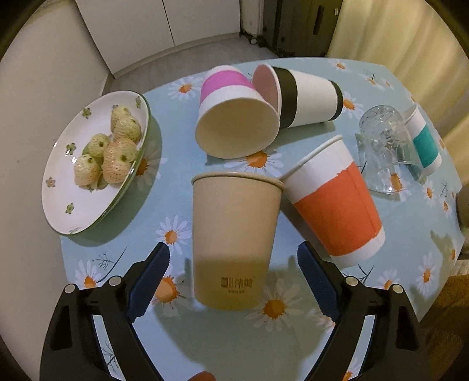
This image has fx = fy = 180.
Operator: Edge to edge, how wide is the brown paper cup seen at (236, 208)?
Robot: About 54 mm, judging by the image.
